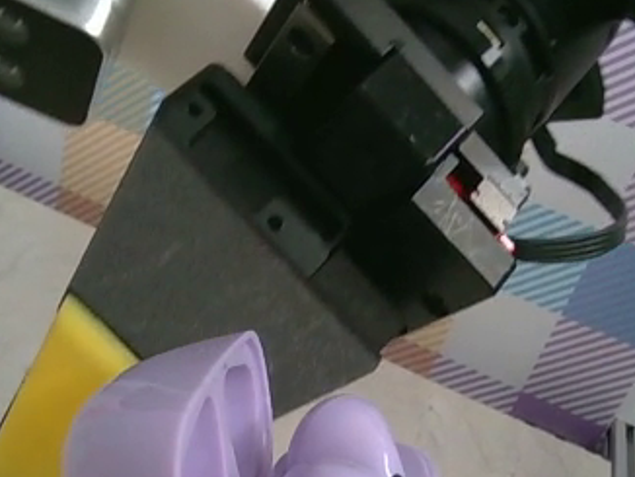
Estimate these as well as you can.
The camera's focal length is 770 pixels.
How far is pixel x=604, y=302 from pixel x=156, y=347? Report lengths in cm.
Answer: Around 62.6 centimetres.
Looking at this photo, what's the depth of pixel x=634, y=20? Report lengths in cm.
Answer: 21.9 centimetres or so.
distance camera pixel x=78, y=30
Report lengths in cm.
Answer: That's 15.8 centimetres.
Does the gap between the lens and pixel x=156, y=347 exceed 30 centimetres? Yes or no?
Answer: No
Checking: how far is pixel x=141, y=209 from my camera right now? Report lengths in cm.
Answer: 12.7 centimetres, roughly.
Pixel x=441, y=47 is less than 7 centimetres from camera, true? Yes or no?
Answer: No
